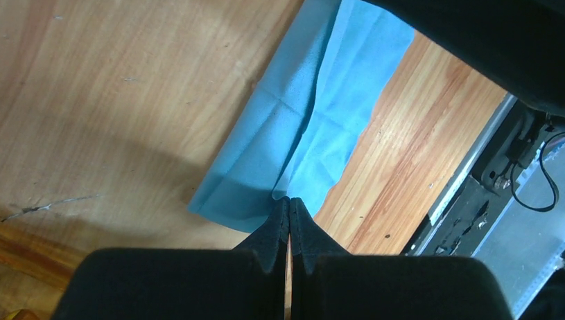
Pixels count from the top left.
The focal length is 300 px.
1. Distance from camera to the spot at pixel (257, 39): does it exceed 0.2 m? (Y/N)
N
2. Distance from camera to the spot at pixel (168, 109): does it exceed 0.09 m? (Y/N)
Y
3. Distance from camera to the spot at pixel (219, 179): does it exceed 0.3 m? (Y/N)
N
4. Distance from camera to the spot at pixel (328, 181): does it exceed 0.4 m? (Y/N)
N
5. Distance from camera to the spot at pixel (15, 95): does it exceed 0.2 m? (Y/N)
N
6. Distance from camera to the spot at pixel (396, 51): does it exceed 0.091 m? (Y/N)
Y
